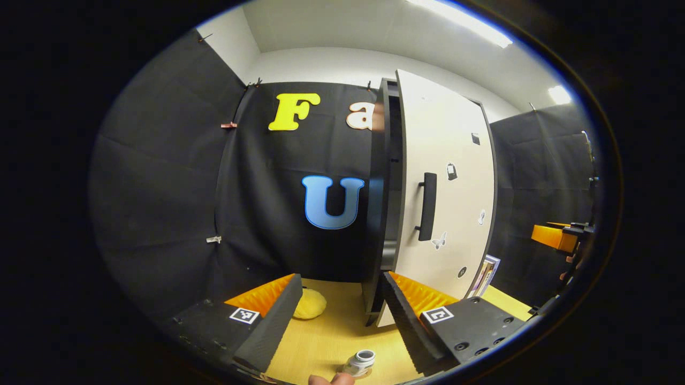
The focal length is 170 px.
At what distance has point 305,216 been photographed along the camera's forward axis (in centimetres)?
88.4

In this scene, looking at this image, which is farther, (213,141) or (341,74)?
(341,74)

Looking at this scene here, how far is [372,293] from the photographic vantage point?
16.71 inches

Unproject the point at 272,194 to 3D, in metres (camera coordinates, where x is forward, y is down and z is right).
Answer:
(0.872, 0.001, -0.372)

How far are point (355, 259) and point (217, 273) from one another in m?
0.836

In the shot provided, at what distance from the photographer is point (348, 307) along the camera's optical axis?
60.5 centimetres

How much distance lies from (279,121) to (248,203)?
57.2cm

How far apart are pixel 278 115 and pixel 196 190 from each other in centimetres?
66.8

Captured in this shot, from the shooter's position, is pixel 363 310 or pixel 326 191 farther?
pixel 326 191

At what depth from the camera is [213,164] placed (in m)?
0.719

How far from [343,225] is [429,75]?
1530 mm

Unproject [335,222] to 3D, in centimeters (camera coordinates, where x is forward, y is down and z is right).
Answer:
(89.3, 16.8, -3.3)

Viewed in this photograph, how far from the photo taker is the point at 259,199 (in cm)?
85.3

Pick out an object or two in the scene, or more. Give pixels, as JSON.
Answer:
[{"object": "handle", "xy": [426, 205]}, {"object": "small bottle", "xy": [359, 362]}, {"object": "table", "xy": [332, 337]}, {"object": "door", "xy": [447, 160]}]

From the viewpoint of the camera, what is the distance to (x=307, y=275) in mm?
877

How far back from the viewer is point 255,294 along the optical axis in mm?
94

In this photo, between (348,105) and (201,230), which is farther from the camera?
(348,105)

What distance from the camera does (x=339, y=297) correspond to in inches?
27.26
